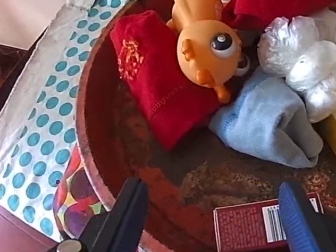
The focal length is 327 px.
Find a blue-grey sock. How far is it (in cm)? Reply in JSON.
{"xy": [260, 123], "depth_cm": 19.2}
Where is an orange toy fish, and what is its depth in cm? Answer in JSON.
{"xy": [207, 48], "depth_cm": 20.6}
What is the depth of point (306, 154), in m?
0.20
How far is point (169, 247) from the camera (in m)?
0.16
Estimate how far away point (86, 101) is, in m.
0.23
